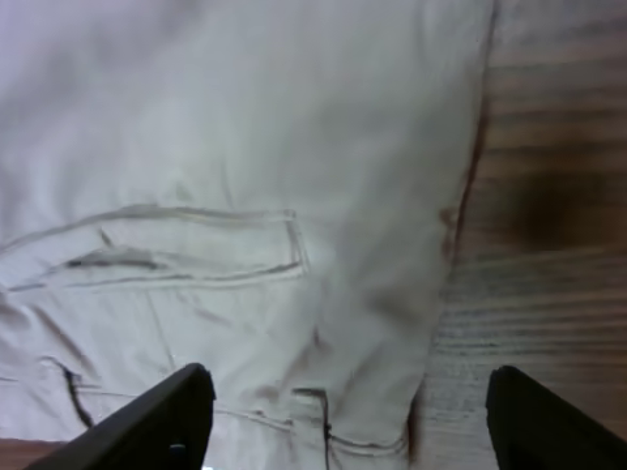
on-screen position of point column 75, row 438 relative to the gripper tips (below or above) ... Below.
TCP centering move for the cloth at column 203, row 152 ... 2.0 in left, 1.4 in up.
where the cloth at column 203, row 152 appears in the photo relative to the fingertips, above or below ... Above.
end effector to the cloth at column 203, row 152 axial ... 2.8 in.
